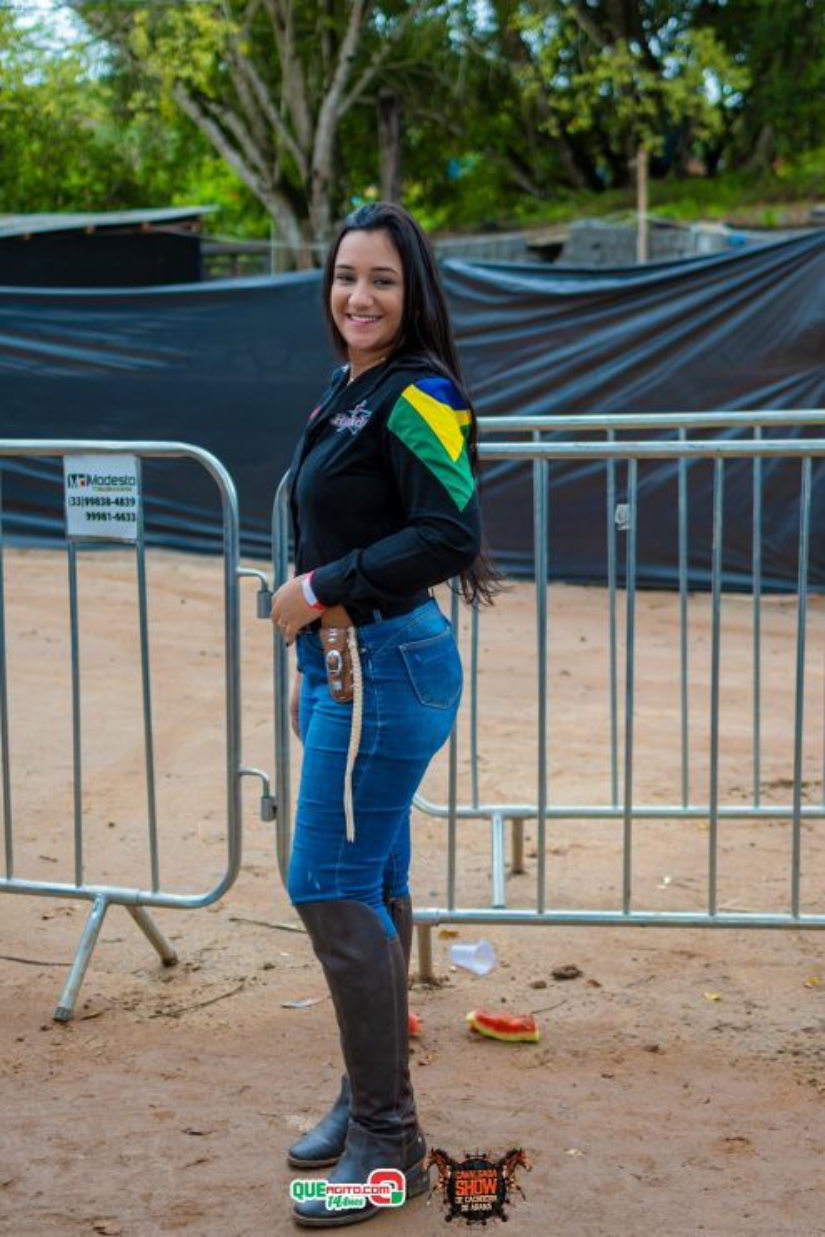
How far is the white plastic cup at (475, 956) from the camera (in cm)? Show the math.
Opposite edges: (449, 958), (496, 958)
Actual size ~ 13.5 cm
Size in pixels = 496 - 449 = 47 px
Focal length ~ 1570 px
Distance from the camera = focal length * actual size / size in pixels = 1570 * 13.5 / 47 = 451.0 cm
